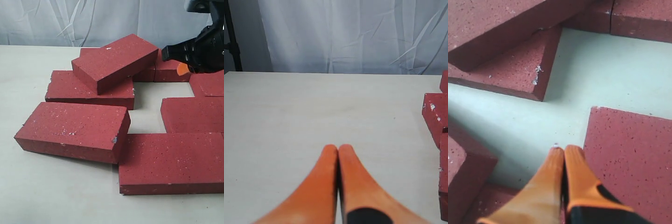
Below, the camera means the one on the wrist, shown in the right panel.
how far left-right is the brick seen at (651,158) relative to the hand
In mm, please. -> Looks like 93 millimetres right.
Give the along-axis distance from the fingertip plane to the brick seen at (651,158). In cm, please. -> 11 centimetres forward.
